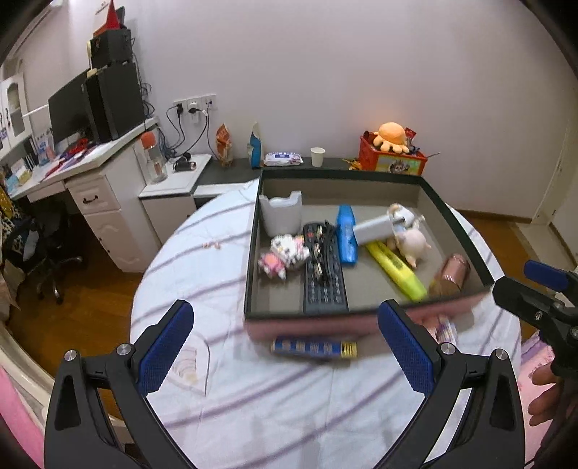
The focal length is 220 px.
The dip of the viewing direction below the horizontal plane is 44°.
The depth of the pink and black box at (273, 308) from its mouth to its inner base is 52 mm.
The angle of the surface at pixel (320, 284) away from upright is 88°.
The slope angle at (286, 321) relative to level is 81°.
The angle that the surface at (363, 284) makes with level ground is 1°.
